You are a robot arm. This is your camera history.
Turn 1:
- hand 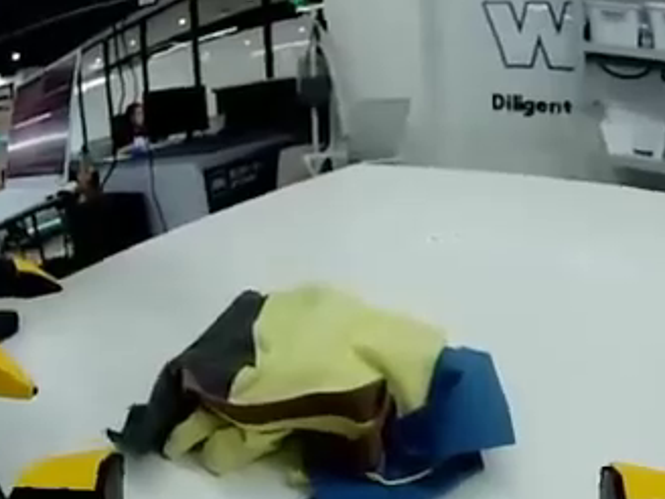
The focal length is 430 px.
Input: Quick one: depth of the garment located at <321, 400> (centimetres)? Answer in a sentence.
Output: The garment located at <321, 400> appears at a camera distance of 22.3 cm.
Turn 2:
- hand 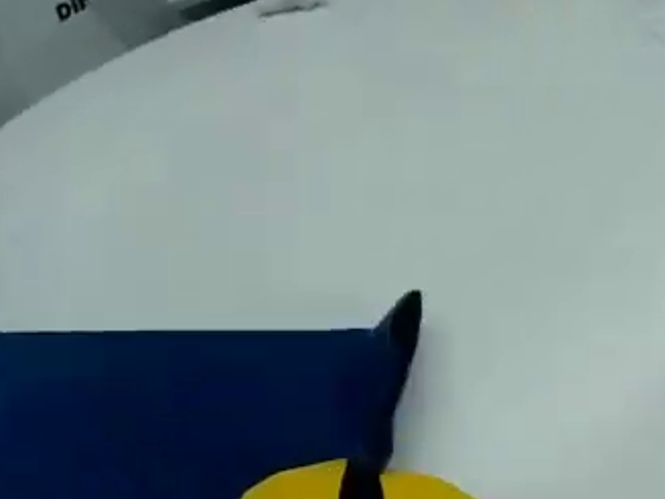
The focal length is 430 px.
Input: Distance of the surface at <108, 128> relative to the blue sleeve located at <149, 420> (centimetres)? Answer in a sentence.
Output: Measured in 3D, the distance from the blue sleeve located at <149, 420> to the surface at <108, 128> is 41.2 cm.
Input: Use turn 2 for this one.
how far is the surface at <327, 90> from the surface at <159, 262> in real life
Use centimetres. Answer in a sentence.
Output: The straight-line distance between the surface at <159, 262> and the surface at <327, 90> is 21.6 cm.
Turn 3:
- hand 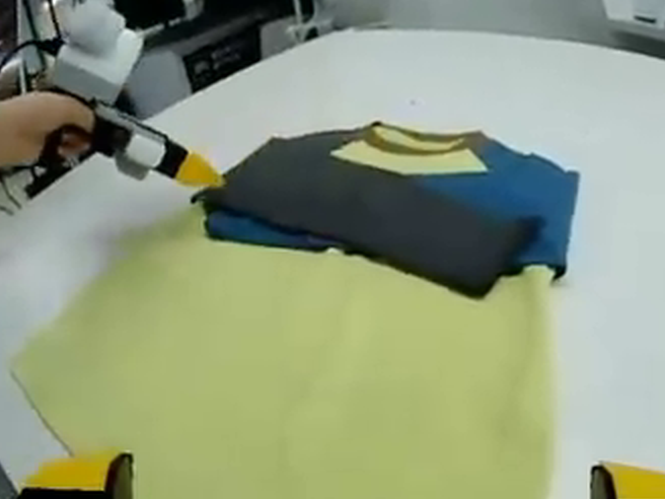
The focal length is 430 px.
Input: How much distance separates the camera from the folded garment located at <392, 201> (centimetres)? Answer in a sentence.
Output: The distance from the camera to the folded garment located at <392, 201> is 34.9 cm.
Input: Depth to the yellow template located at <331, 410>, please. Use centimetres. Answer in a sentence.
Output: The depth at the yellow template located at <331, 410> is 21.2 cm.
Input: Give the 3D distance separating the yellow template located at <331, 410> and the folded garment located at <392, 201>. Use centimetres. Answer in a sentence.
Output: From the yellow template located at <331, 410> to the folded garment located at <392, 201> it is 19.0 cm.
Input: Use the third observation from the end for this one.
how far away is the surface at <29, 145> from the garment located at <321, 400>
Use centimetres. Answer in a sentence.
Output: The 3D distance between the garment located at <321, 400> and the surface at <29, 145> comes to 82.2 cm.
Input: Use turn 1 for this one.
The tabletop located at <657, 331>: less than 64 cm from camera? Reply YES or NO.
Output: YES
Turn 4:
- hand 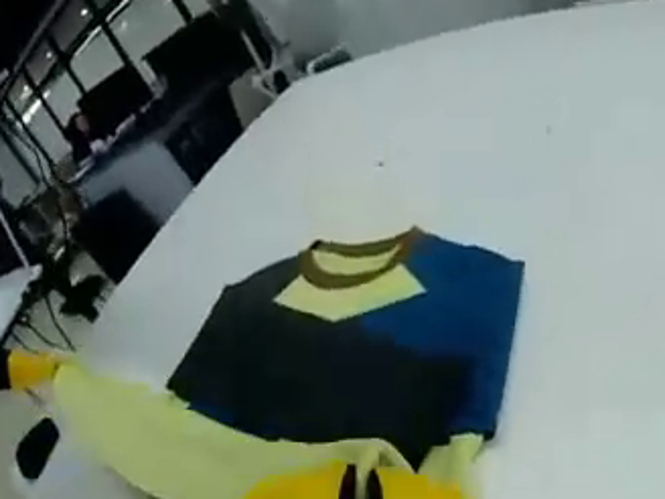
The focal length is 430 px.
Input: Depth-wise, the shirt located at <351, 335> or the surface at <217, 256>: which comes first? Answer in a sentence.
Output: Looking at the shirt located at <351, 335> and the surface at <217, 256>, what sits nearer the lens is the shirt located at <351, 335>.
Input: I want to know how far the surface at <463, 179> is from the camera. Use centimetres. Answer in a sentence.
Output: The estimated depth of the surface at <463, 179> from the camera is 45.9 cm.
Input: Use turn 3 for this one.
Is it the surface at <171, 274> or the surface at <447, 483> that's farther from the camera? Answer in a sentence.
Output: Between the surface at <171, 274> and the surface at <447, 483>, the more distant from the lens is the surface at <171, 274>.
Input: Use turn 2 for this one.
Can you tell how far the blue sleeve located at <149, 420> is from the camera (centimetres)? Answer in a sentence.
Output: The distance from the camera to the blue sleeve located at <149, 420> is 16.1 cm.
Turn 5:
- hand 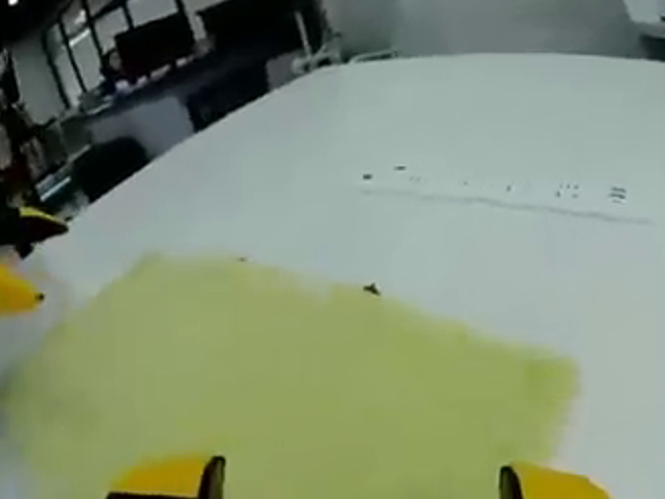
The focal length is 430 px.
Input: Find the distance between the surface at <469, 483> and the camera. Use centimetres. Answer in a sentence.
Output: The surface at <469, 483> has a depth from the camera of 14.6 cm.
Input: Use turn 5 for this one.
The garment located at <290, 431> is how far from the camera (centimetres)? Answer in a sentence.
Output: In camera coordinates, the garment located at <290, 431> has a depth of 19.2 cm.
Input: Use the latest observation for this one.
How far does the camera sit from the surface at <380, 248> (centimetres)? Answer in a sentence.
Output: The surface at <380, 248> lies at roughly 30.8 cm from the camera.
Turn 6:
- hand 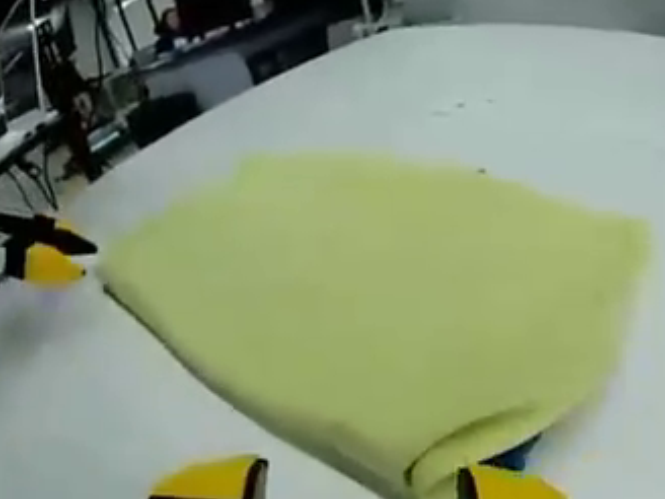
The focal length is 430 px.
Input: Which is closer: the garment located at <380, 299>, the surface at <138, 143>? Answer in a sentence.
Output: Between the garment located at <380, 299> and the surface at <138, 143>, the one that comes first in depth is the garment located at <380, 299>.
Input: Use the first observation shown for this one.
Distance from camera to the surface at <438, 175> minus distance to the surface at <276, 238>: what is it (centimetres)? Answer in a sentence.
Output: The depth of the surface at <438, 175> minus the depth of the surface at <276, 238> comes out to 42.2 cm.
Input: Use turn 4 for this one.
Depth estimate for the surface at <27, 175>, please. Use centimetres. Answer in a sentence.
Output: The estimated depth of the surface at <27, 175> from the camera is 478.1 cm.
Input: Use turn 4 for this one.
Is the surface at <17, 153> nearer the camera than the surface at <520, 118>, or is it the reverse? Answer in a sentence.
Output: Of the surface at <520, 118> and the surface at <17, 153>, the one nearer the lens is the surface at <520, 118>.
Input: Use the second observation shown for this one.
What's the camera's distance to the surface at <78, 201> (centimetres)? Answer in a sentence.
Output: The camera is separated from the surface at <78, 201> by 33.7 cm.
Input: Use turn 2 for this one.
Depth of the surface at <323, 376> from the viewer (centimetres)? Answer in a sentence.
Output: The distance from the camera to the surface at <323, 376> comes out to 16.2 cm.
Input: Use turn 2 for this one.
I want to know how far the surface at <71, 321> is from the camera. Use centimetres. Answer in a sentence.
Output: The z-distance from the camera to the surface at <71, 321> is 22.9 cm.
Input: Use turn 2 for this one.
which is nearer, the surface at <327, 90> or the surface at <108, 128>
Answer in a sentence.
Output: Comparing the surface at <327, 90> with the surface at <108, 128>, the nearer to the camera is the surface at <327, 90>.
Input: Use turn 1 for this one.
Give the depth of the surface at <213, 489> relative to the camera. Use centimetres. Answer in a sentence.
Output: The camera is separated from the surface at <213, 489> by 22.7 cm.
